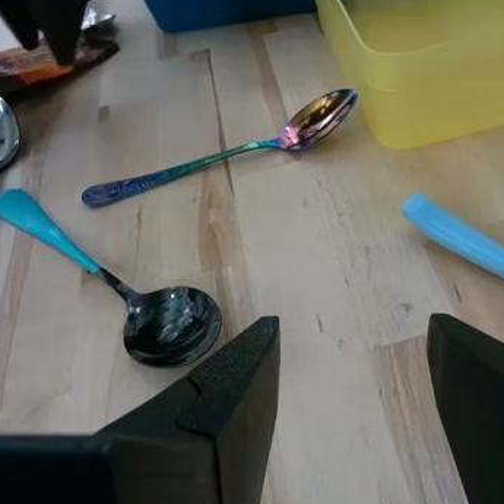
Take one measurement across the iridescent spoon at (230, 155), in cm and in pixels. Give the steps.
Actual size ~ 16.2 cm
Edge pixels: (98, 207), (352, 107)
Apparent size = sqrt((352 - 98)**2 + (207 - 107)**2) = 273 px
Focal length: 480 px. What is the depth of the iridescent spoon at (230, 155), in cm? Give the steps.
Distance from the camera = focal length * actual size / apparent size = 480 * 16.2 / 273 = 28.5 cm
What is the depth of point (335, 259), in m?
0.236
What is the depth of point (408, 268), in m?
0.228
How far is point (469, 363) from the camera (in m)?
0.082
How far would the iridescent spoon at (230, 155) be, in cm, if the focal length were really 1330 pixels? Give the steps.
Distance from the camera = focal length * actual size / apparent size = 1330 * 16.2 / 273 = 78.9 cm
